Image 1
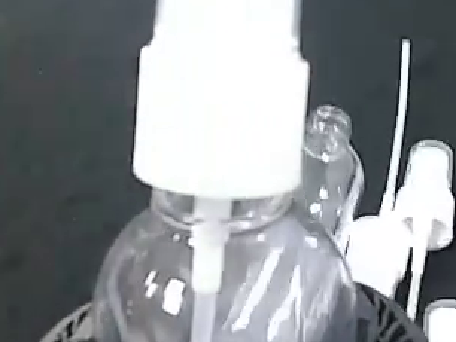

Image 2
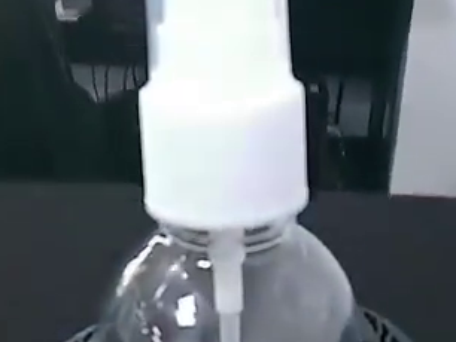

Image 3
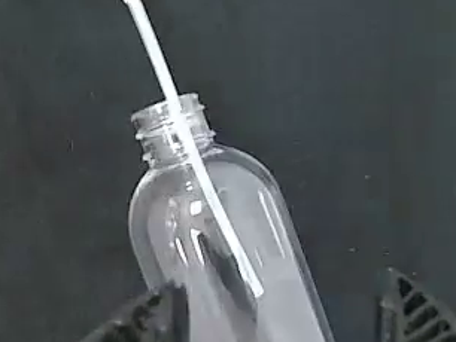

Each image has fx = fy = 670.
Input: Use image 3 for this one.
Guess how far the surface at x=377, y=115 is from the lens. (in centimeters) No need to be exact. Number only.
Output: 22
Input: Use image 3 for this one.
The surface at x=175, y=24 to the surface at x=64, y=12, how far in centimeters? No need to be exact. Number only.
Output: 3
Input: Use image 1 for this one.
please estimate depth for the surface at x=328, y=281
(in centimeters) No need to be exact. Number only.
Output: 11
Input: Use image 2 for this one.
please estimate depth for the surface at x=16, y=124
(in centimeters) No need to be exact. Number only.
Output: 61
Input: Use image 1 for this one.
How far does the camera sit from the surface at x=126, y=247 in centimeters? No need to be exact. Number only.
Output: 12
